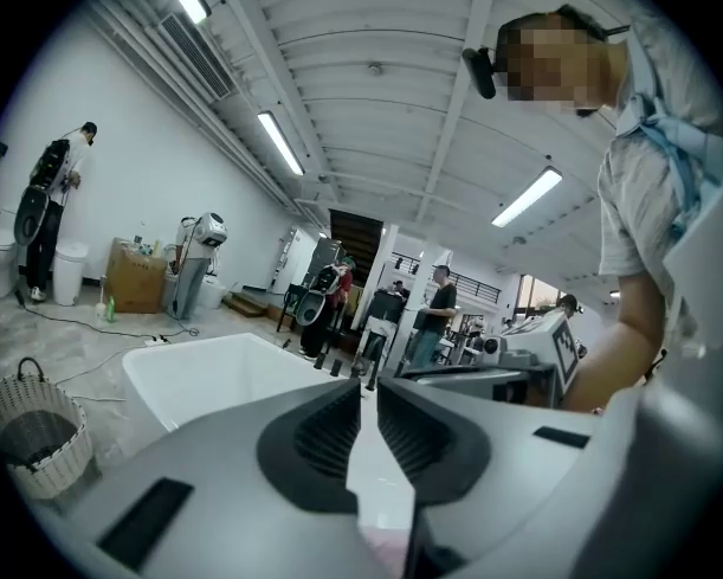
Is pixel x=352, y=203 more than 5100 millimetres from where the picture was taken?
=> No.
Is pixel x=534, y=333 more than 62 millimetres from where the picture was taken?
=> Yes.
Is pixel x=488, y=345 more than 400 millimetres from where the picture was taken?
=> No.
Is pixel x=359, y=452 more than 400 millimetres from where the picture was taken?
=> Yes.
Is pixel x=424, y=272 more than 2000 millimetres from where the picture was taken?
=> Yes.
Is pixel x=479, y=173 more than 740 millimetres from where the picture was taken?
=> Yes.
